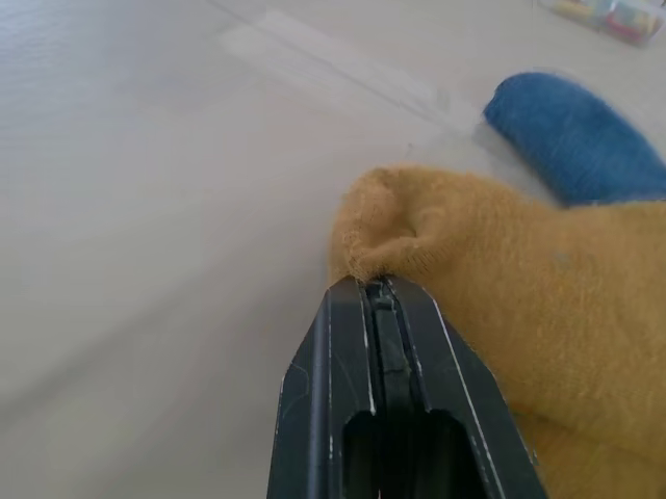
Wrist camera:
Q: Less than 20cm from the camera: is that where the spot at pixel 363,203 is?
A: yes
Q: Camera distance of the spot at pixel 579,356?
A: 8.6cm, roughly.
Q: How far back from the lens is the spot at pixel 637,446?
A: Estimated at 8.2cm.
Q: I'd like the distance from the camera to the spot at pixel 608,320.
A: 9.0cm.
Q: In this picture, how far from the camera is the spot at pixel 53,372?
A: I'd estimate 11.3cm.
Q: Is it the case that the spot at pixel 410,283 is closer to the camera than the spot at pixel 578,21?
A: yes
